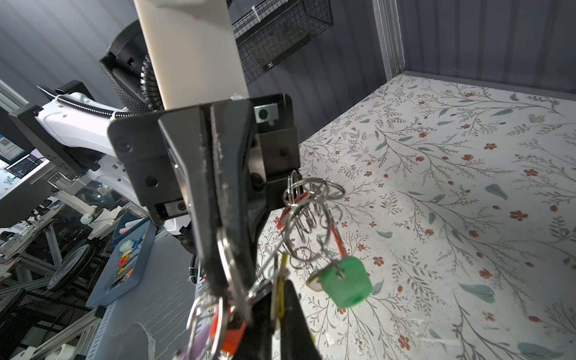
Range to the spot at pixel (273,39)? roughly 56.8 centimeters
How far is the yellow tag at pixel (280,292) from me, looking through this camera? roughly 8.0 centimeters
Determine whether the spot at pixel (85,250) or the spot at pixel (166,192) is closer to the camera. the spot at pixel (166,192)
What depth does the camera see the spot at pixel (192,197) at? roughly 6.1 centimeters
